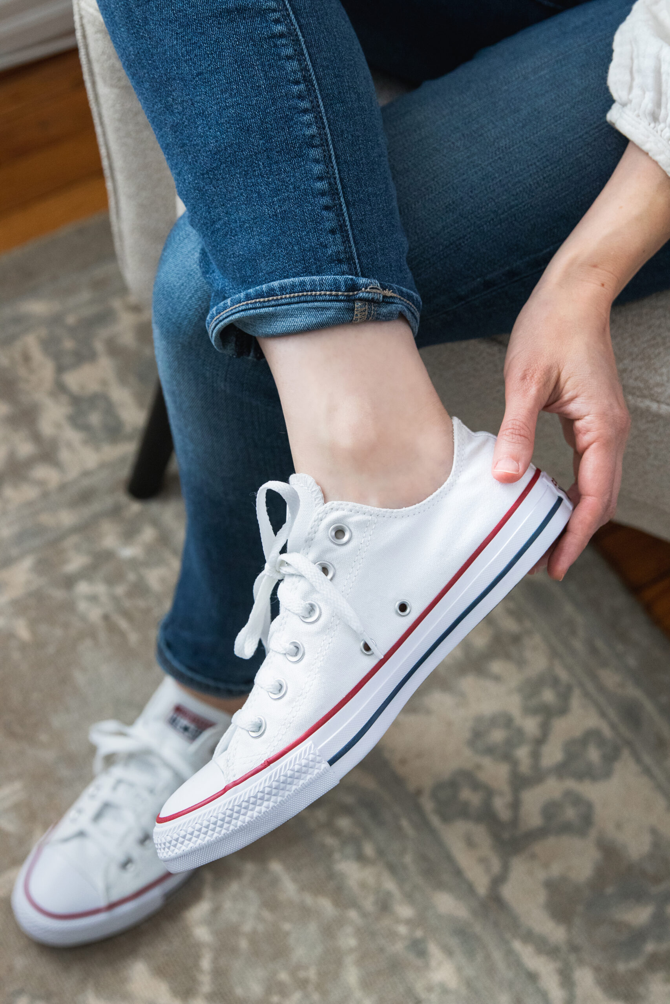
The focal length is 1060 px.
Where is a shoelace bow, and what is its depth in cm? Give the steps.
Location: (281, 571)
Opposite edges: (273, 481), (287, 650)
Span in pixels = √((287 - 273)² + (650 - 481)²) = 170 px
True span ≈ 8.4 cm
Depth = focal length · true span / span in pixels = 1060 · 8.4 / 170 = 52.4 cm
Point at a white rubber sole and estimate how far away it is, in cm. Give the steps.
Location: (371, 700)
Opposite edges: (175, 872), (570, 504)
Span in pixels = √((570 - 175)² + (872 - 504)²) = 540 px
True span ≈ 26.4 cm
Depth = focal length · true span / span in pixels = 1060 · 26.4 / 540 = 51.8 cm
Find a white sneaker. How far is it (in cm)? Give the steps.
Location: (355, 635)
Opposite edges: (166, 864), (491, 439)
Span in pixels = √((491 - 166)² + (864 - 439)²) = 535 px
True span ≈ 26.1 cm
Depth = focal length · true span / span in pixels = 1060 · 26.1 / 535 = 51.7 cm
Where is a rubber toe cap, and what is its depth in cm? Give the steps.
Location: (57, 886)
Opposite edges: (27, 861), (90, 911)
Span in pixels = √((90 - 27)² + (911 - 861)²) = 80 px
True span ≈ 5.1 cm
Depth = focal length · true span / span in pixels = 1060 · 5.1 / 80 = 67.6 cm
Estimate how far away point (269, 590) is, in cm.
53.7
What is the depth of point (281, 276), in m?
0.461
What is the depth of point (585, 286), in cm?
50.7
